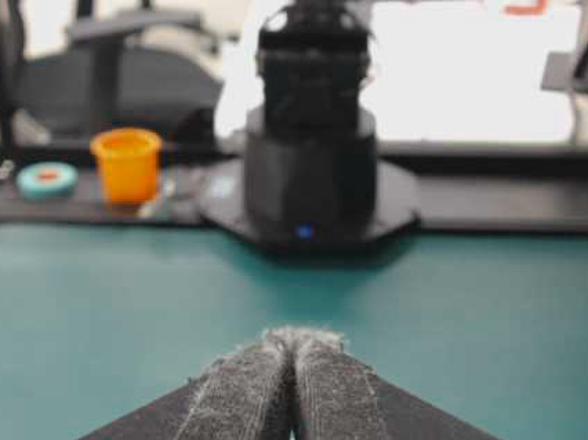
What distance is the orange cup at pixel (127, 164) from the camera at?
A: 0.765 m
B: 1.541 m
A
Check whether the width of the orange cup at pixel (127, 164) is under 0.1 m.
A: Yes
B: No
A
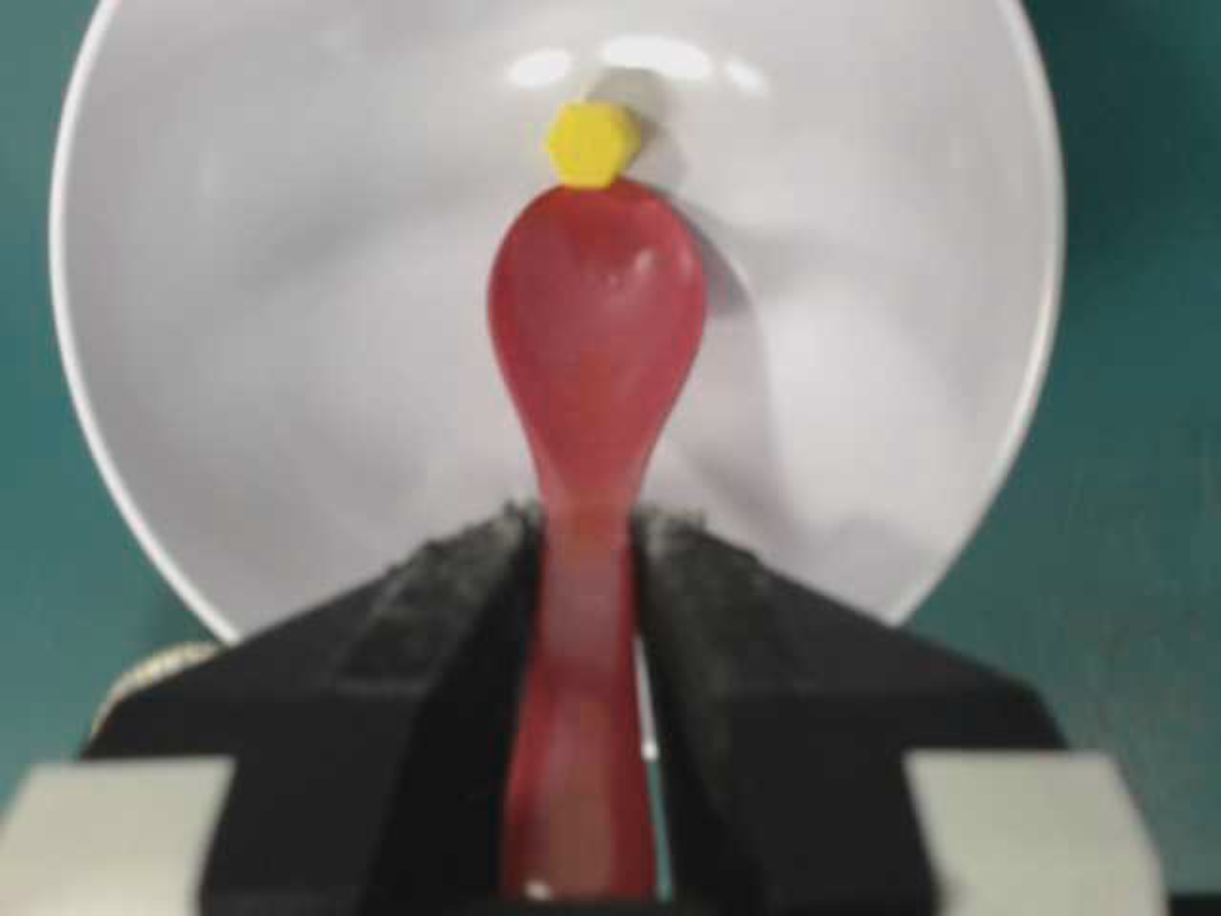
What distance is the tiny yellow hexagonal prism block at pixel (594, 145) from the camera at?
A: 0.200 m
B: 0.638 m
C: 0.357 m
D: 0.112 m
A
